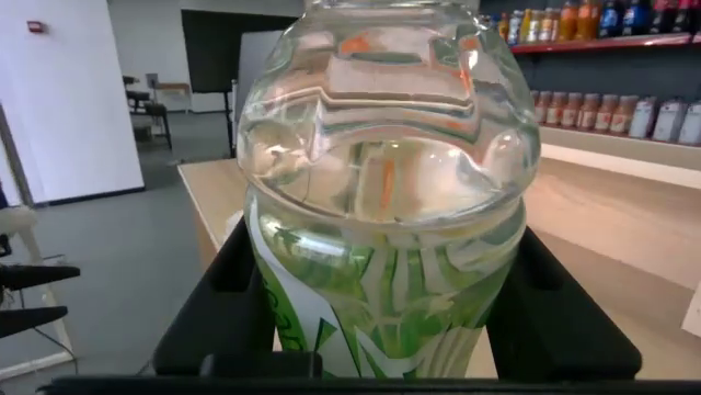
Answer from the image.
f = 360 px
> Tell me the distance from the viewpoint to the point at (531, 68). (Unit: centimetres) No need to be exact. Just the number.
204
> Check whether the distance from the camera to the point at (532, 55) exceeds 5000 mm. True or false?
false
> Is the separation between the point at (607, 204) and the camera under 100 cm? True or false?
true
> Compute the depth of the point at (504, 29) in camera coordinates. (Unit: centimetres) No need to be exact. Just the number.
188
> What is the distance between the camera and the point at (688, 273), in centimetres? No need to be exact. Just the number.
45
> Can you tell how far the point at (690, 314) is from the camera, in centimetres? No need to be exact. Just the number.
37
